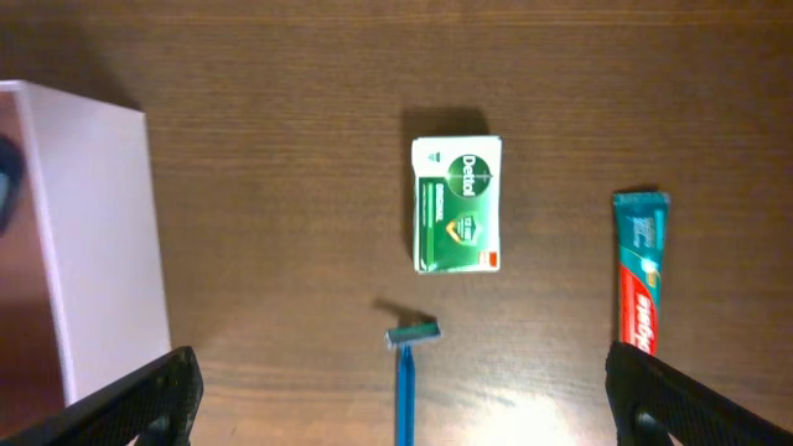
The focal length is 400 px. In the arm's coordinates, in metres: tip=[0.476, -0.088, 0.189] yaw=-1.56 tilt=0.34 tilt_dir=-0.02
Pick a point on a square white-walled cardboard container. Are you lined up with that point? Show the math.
Square white-walled cardboard container: at (78, 135)
Going straight down, the gripper lands at: (391, 245)
Offset right in the picture ≈ -0.171 m
Offset up in the picture ≈ 0.070 m
Picture right, in the arm's axes = (cos(yaw), sin(yaw)) = (cos(-1.56), sin(-1.56)) = (0.011, -1.000)
Picture up, in the arm's axes = (-sin(yaw), cos(yaw)) = (1.000, 0.011)
Move = offset right × picture right + offset up × picture up = -0.171 × (0.011, -1.000) + 0.070 × (1.000, 0.011) = (0.068, 0.172) m
Target = tip + move = (0.476, -0.088) + (0.068, 0.172) = (0.544, 0.084) m
Length of the move = √(0.068² + 0.172²) = 0.185 m
Lined up (within 0.02 m)? 0.185 ≥ 0.02, so no
